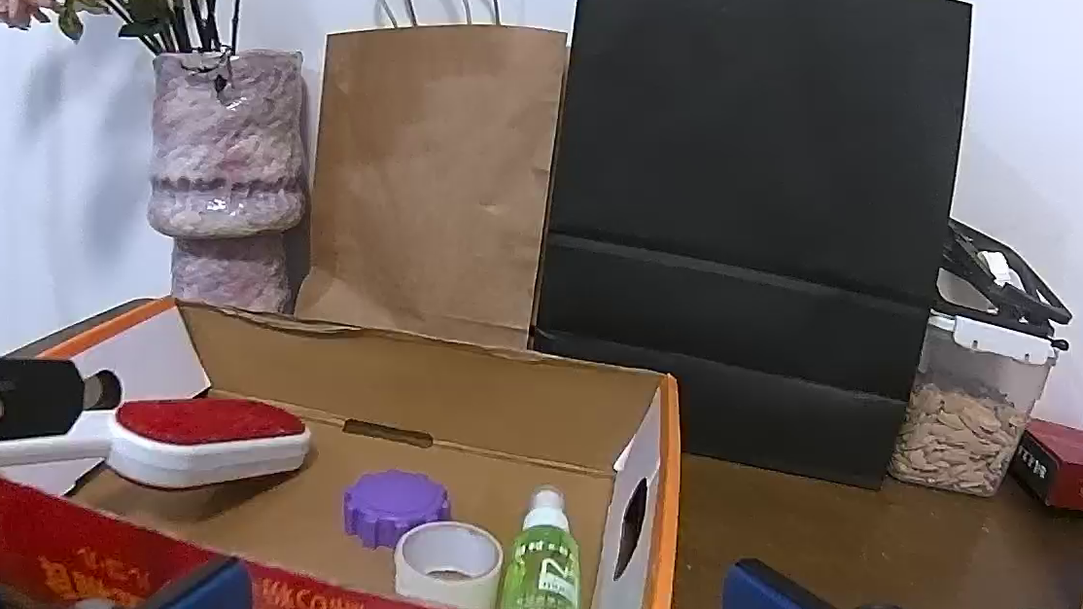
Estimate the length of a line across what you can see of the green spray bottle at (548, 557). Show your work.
Physical size ≈ 2.9 cm
Edge pixels: (511, 552), (578, 562)
Size in the image = √((578 - 511)² + (562 - 552)²) = 68 px
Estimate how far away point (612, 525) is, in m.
0.357
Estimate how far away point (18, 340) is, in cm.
81.7
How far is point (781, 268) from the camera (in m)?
0.415
